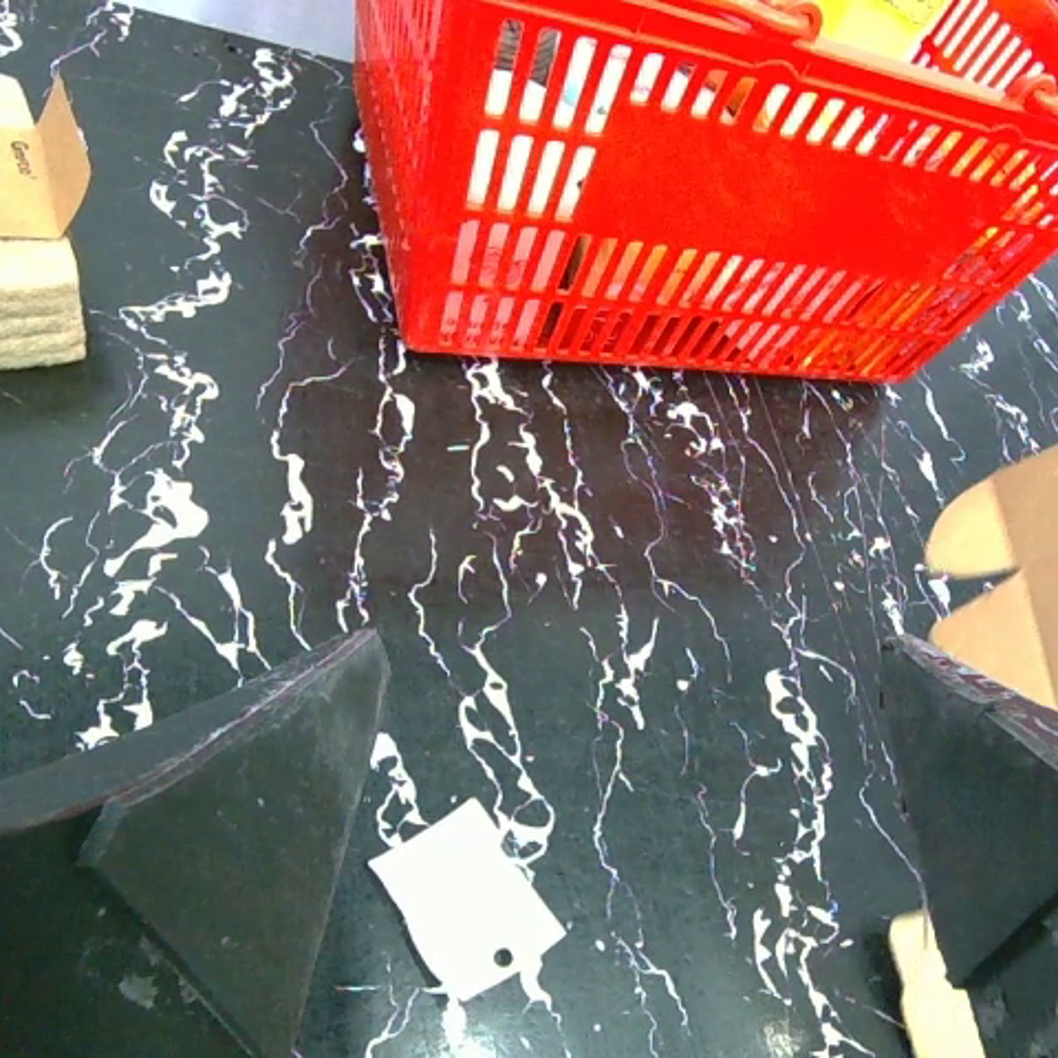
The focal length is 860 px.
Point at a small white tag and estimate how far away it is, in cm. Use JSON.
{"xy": [481, 924], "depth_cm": 33.7}
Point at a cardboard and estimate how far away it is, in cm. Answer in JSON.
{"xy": [5, 181], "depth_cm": 39.0}
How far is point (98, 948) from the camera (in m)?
0.071
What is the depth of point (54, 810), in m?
0.070
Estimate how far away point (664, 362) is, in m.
0.548
